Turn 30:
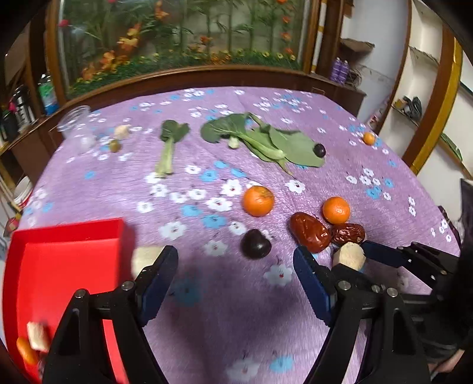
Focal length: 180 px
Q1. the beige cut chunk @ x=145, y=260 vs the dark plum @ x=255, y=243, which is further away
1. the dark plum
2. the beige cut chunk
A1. 1.

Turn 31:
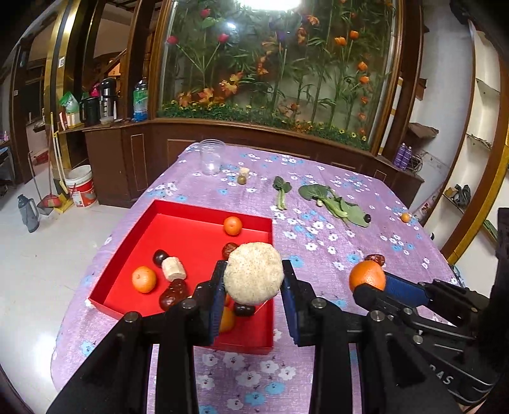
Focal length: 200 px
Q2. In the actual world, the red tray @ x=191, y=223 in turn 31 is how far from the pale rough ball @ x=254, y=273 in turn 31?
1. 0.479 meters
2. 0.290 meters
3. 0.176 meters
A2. 2.

